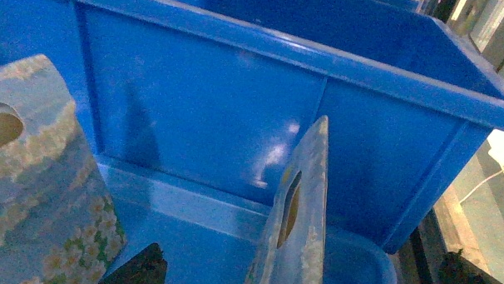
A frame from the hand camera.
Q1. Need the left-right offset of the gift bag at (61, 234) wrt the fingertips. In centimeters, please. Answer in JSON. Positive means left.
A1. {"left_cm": 14.0}

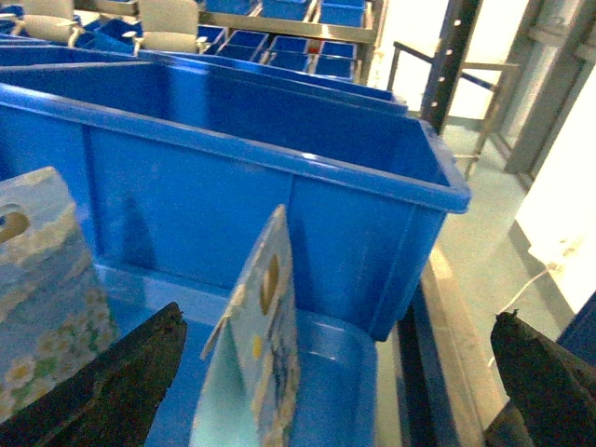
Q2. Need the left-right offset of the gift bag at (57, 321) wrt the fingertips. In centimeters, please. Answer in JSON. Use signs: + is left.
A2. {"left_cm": 18.2}

